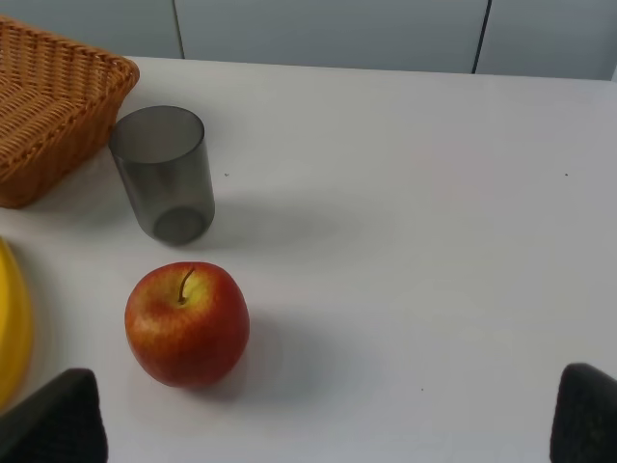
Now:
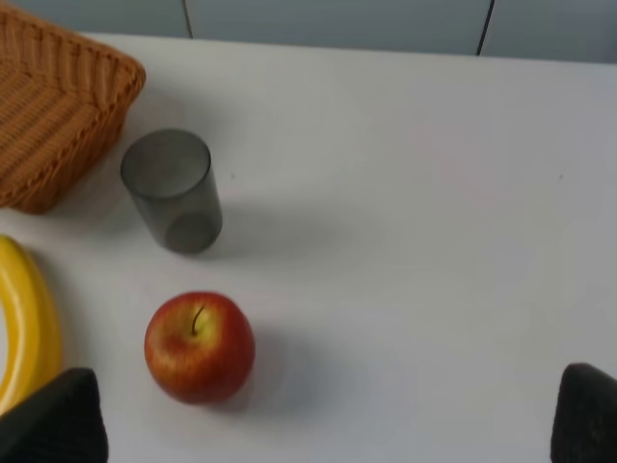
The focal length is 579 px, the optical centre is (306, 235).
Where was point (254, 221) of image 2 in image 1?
[247, 214]
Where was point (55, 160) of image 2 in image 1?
[39, 143]
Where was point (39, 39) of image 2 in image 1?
[33, 46]
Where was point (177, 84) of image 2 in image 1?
[171, 95]
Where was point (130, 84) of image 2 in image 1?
[123, 80]
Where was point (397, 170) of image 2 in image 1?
[395, 167]
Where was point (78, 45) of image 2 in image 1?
[72, 49]
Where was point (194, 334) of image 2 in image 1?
[181, 301]
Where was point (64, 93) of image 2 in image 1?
[55, 98]
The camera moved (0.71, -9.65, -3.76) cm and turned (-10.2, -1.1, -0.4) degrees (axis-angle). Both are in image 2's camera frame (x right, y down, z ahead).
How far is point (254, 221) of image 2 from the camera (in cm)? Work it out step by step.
Match in image 1: (247, 214)
Lens distortion: small
With the camera's turn undone = (247, 214) rotated by (10.2, 1.1, 0.4) degrees = (258, 109)
Disparity in y = 109 - 221 = -112 px
Pixels from centre = 109 - 235 = -126 px
Depth = (focal length × move down - pixels from centre × move ahead) / disparity = (579 × (-9.65) - (-126) × (-3.76)) / (-112) = (-5587.35 - 473.76) / (-112) = -6061.11 / (-112) = 54.1 cm
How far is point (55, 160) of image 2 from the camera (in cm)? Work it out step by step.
Match in image 1: (39, 143)
Lens distortion: small
With the camera's turn undone = (39, 143) rotated by (10.2, 1.1, 0.4) degrees = (42, 32)
Disparity in y = 32 - 160 = -128 px
Pixels from centre = 32 - 235 = -203 px
Depth = (focal length × move down - pixels from centre × move ahead) / disparity = (579 × (-9.65) - (-203) × (-3.76)) / (-128) = (-5587.35 - 763.28) / (-128) = -6350.63 / (-128) = 49.6 cm
